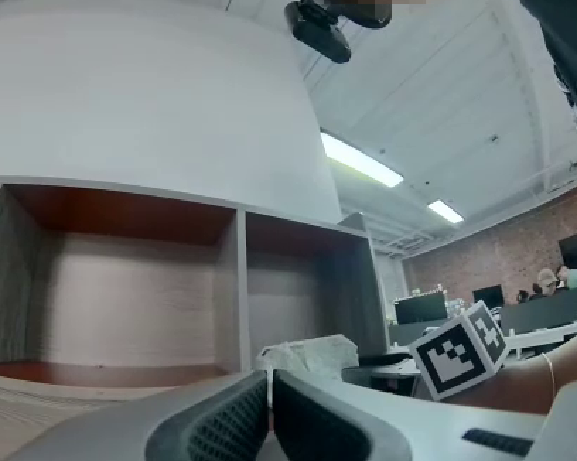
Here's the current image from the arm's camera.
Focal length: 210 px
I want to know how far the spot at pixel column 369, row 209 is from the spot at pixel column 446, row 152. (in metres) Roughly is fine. 1.8 m
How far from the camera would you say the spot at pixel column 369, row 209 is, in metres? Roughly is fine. 4.3 m
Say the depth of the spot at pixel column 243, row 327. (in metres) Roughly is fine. 0.2 m
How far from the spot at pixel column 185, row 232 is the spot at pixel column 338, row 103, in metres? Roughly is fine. 2.3 m
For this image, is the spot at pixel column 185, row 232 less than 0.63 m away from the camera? yes
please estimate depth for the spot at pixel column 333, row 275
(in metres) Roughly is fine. 0.5 m
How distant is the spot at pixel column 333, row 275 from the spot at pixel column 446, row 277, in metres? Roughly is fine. 6.9 m
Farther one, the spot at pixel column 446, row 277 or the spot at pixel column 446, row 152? the spot at pixel column 446, row 277
